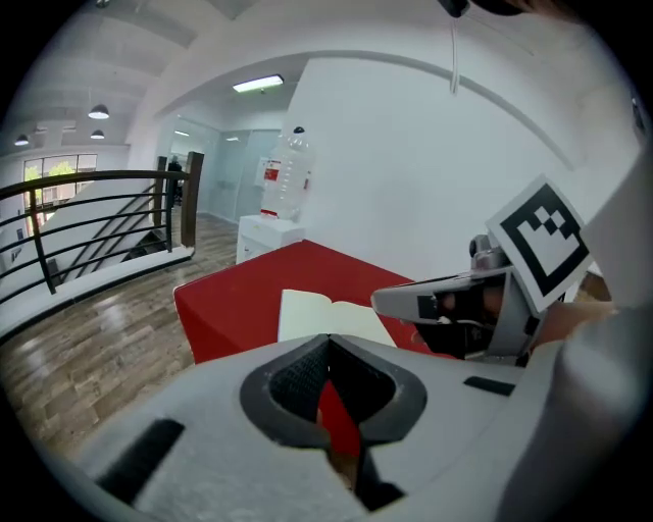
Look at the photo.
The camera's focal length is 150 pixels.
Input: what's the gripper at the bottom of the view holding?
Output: nothing
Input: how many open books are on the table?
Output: just one
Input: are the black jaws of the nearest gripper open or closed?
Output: they're partly open, with a gap between them.
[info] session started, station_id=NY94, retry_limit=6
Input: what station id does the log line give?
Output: the station id is NY94.
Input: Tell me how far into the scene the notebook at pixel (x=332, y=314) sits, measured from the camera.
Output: 39.4 centimetres
